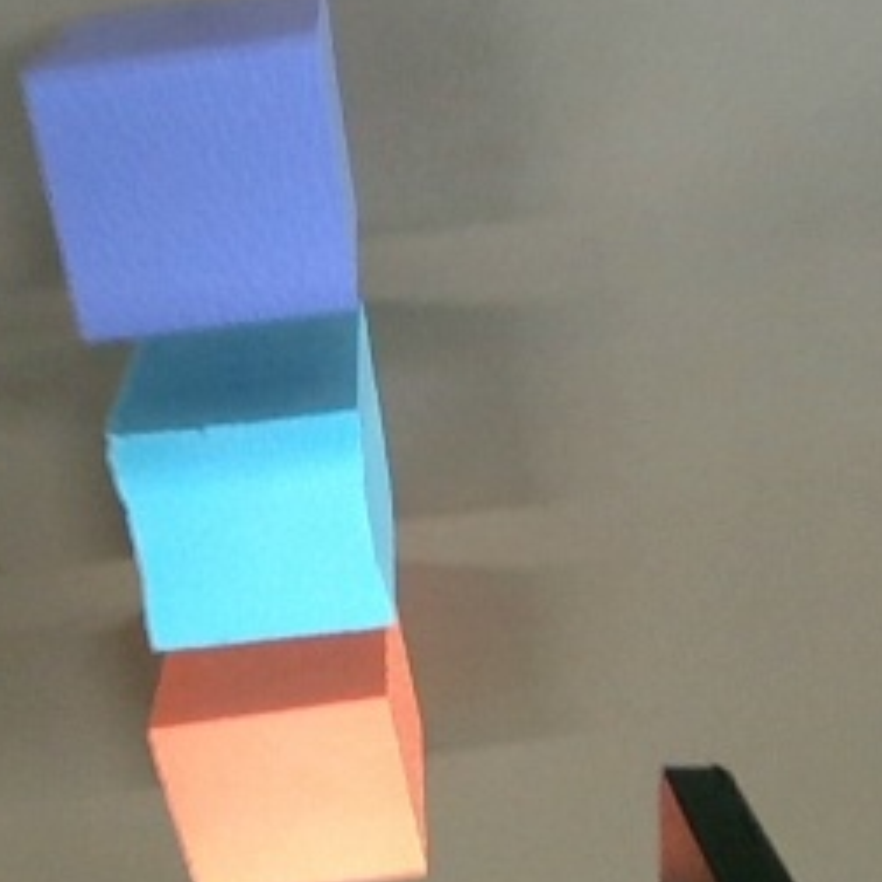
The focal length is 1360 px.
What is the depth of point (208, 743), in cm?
35.2
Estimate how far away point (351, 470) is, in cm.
29.9
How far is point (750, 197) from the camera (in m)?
0.35
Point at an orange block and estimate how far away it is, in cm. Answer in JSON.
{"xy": [292, 768], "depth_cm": 35.4}
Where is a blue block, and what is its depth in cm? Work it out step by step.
Pixel: (183, 117)
Opposite edges: (45, 187), (343, 145)
Size in the image = √((343 − 45)² + (187 − 145)²) = 301 px
Actual size ≈ 6.4 cm
Depth = focal length × actual size / size in the image = 1360 × 6.4 / 301 = 28.9 cm
